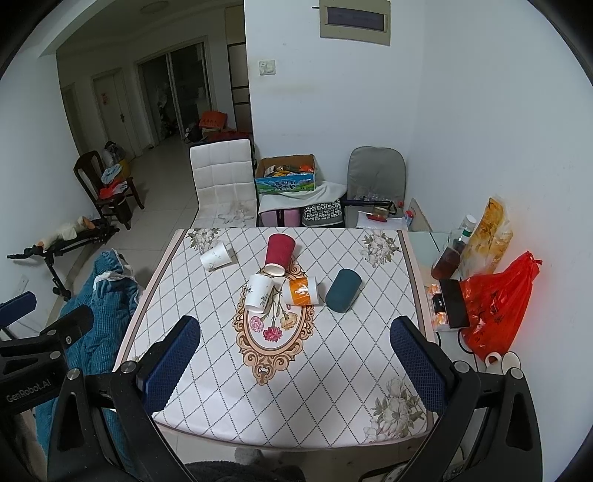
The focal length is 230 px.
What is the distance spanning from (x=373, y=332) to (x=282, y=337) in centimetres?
23.9

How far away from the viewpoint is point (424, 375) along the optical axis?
71 mm

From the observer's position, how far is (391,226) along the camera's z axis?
48.59 inches

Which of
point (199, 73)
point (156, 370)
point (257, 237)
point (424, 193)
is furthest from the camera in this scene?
point (199, 73)

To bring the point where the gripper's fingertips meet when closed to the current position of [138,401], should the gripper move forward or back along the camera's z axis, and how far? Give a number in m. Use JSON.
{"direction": "back", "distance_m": 0.081}

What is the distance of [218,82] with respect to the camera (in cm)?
293.1

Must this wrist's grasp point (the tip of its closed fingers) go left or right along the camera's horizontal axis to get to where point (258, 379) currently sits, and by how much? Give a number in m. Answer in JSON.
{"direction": "left", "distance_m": 0.086}

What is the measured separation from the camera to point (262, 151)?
1.353 metres

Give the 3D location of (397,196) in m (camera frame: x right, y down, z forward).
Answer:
(0.687, -0.375, 1.378)

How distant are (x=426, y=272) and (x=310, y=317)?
1.404 ft

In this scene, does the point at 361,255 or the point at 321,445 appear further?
the point at 361,255

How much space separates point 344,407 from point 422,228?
1.048 metres

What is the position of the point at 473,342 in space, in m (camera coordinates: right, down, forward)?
(0.500, 0.251, 0.452)

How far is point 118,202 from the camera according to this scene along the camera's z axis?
1.822 meters

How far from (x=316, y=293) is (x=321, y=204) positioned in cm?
84.0

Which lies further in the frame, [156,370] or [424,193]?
[424,193]

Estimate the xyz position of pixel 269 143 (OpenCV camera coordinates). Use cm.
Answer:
(-15.8, -68.5, 131.0)

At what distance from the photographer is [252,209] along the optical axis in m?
1.395

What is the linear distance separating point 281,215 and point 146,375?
131.6 centimetres

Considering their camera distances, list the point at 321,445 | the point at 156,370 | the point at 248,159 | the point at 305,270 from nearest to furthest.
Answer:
the point at 156,370, the point at 321,445, the point at 305,270, the point at 248,159

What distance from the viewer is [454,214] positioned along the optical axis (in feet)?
2.659

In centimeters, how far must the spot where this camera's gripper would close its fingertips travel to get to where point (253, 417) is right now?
44.7

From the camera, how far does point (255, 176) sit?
133.8cm

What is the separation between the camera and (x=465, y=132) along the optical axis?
624 millimetres

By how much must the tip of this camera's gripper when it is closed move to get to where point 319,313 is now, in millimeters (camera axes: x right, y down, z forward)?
(65, 126, 468)

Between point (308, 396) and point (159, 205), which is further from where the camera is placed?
point (159, 205)

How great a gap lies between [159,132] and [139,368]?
212.13 inches
